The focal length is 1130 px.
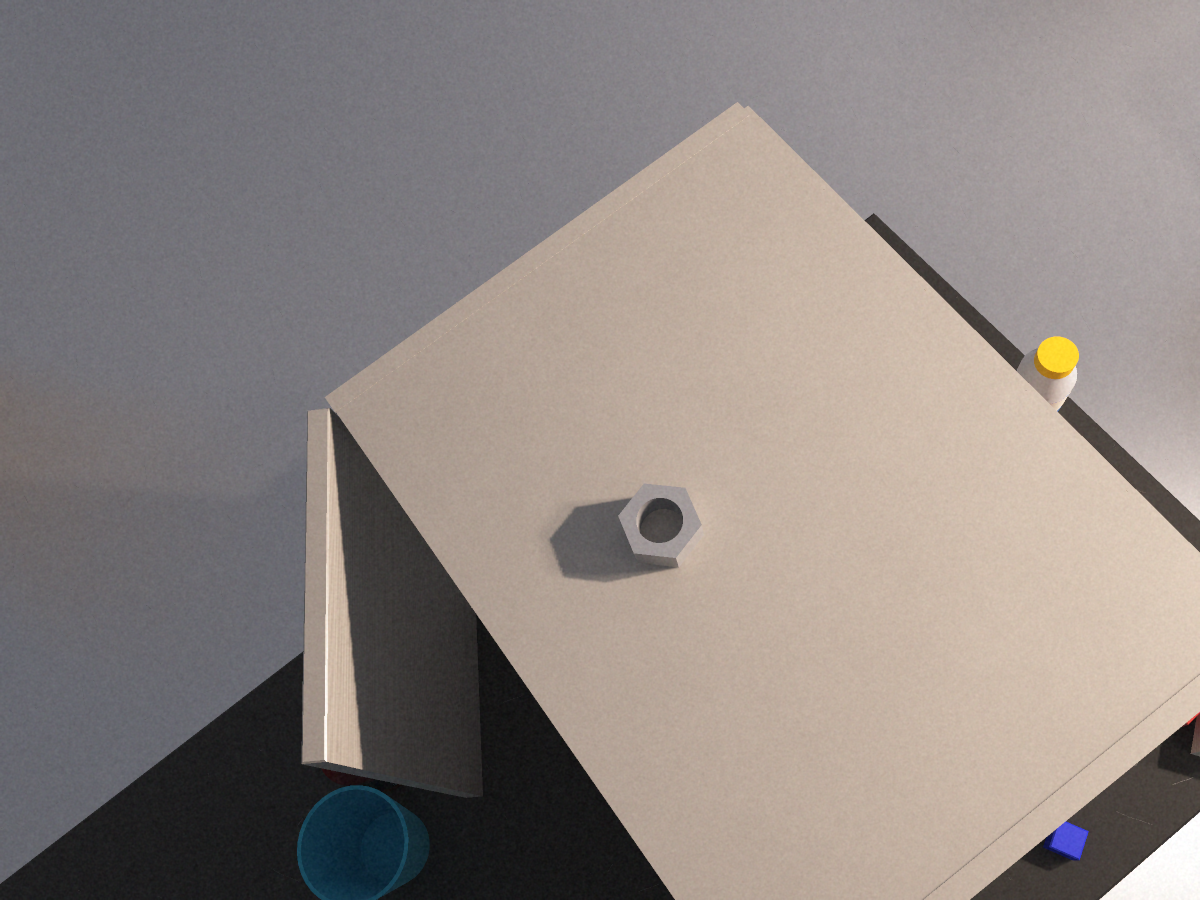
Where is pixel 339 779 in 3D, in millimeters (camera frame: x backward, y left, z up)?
(-855, 197, -249)

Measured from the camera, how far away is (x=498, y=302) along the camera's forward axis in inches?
26.56

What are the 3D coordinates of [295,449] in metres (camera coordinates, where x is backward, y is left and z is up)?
(-1.819, 0.489, 0.001)

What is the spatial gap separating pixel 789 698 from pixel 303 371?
4.728 ft

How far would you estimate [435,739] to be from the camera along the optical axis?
2.635 feet

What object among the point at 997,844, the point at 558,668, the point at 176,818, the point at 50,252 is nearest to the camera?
the point at 997,844

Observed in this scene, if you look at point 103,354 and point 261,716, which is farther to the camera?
point 103,354

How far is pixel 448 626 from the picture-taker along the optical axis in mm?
875

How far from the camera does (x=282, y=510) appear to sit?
1786mm

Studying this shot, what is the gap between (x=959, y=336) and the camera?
2.053 feet

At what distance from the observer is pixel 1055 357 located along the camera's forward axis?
0.860 m

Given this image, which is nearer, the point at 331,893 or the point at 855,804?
the point at 855,804

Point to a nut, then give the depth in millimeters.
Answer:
(654, 502), 604 millimeters

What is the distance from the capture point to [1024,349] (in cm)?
170.1

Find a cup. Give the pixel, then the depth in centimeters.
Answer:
[360,845], 91.7 centimeters

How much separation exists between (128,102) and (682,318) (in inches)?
71.75

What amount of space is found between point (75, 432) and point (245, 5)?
882mm

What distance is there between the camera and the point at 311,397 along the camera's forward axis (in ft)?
6.059

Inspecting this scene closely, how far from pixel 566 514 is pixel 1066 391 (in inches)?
18.48
